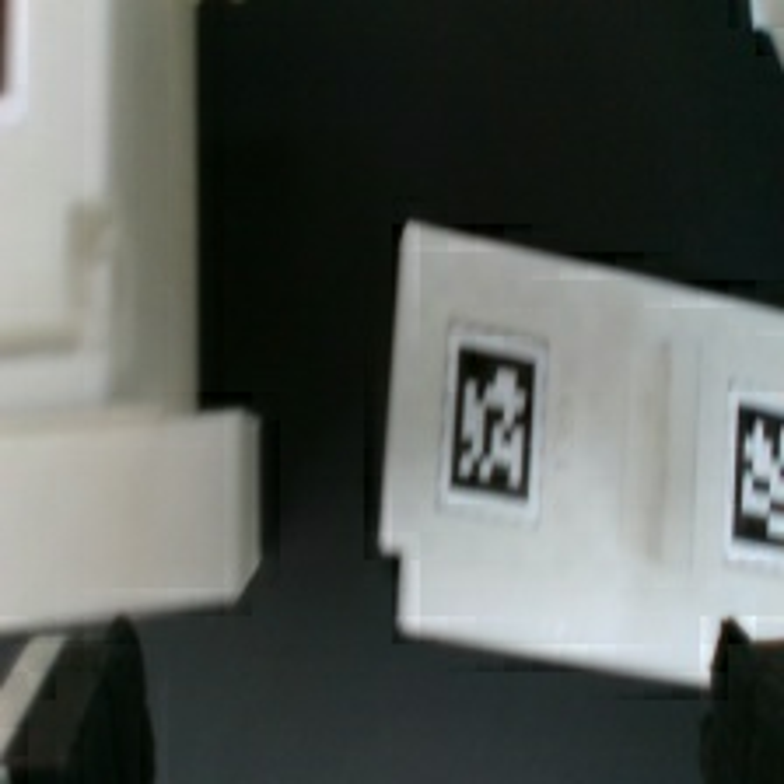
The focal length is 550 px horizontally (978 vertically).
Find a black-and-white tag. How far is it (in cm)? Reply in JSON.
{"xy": [495, 421], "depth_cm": 13.8}
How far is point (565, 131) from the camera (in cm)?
15.6
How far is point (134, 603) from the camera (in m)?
0.108
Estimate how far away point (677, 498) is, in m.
0.123
